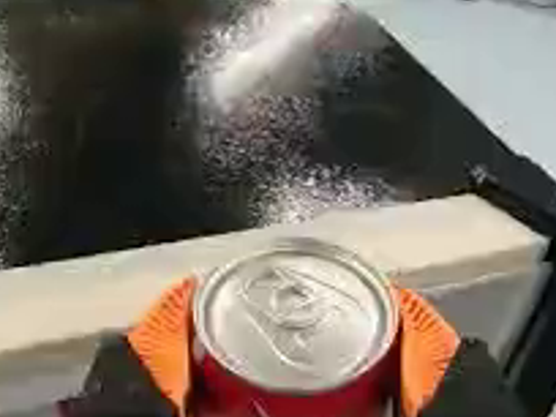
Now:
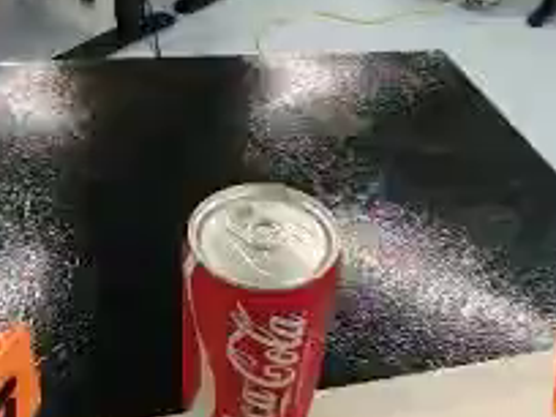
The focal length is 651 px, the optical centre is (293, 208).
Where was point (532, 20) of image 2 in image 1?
out of view
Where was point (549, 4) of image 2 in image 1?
out of view
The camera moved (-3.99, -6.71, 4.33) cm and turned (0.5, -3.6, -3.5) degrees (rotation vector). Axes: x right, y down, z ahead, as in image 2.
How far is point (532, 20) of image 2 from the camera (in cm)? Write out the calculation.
Same point in image 1: out of view, so can't triangulate
Estimated depth ≈ 287.9 cm
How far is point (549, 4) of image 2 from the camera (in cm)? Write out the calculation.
Same point in image 1: out of view, so can't triangulate
Estimated depth ≈ 287.3 cm
